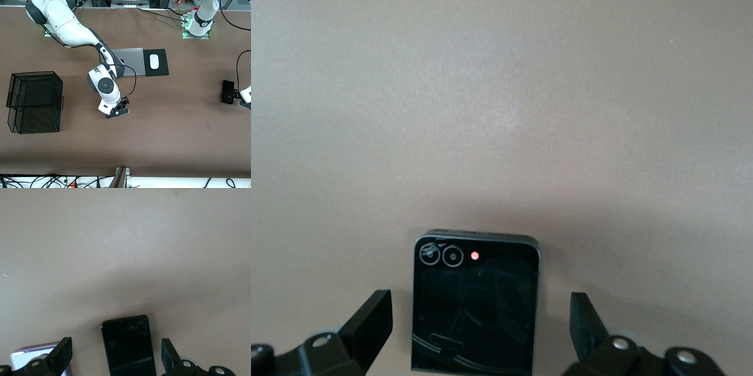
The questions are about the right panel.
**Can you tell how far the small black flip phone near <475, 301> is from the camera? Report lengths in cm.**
17.2 centimeters.

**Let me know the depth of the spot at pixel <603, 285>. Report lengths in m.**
0.180 meters.

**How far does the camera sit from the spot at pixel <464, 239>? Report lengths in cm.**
17.0 centimeters.

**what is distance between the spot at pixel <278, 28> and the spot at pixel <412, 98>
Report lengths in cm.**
9.4 centimeters.

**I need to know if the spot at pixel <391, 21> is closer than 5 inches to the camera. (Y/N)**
N.

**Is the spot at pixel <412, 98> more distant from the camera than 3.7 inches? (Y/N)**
Y.

